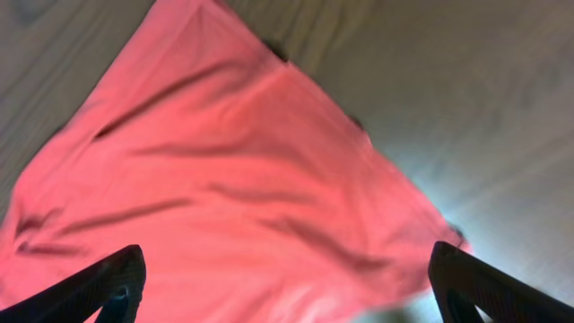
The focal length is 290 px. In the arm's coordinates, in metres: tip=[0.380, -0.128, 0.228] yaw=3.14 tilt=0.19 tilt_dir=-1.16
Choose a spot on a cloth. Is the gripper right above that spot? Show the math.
Cloth: pixel (208, 165)
Going straight down, the gripper lands at: (302, 138)
Error right in the picture ~ -0.111 m
Error up in the picture ~ -0.034 m
Picture right, in the arm's axes = (cos(yaw), sin(yaw)) = (cos(3.14), sin(3.14)) = (-1.000, 0.002)
Picture up, in the arm's axes = (-sin(yaw), cos(yaw)) = (-0.002, -1.000)
Move = error right * picture right + error up * picture up = -0.111 * (-1.000, 0.002) + (-0.034) * (-0.002, -1.000) = (0.111, 0.034) m
Target = tip + move = (0.380, -0.128) + (0.111, 0.034) = (0.491, -0.094) m
Distance to move = sqrt(0.111**2 + 0.034**2) = 0.116 m
Lined up (within 0.02 m)? 0.116 >= 0.02, so no
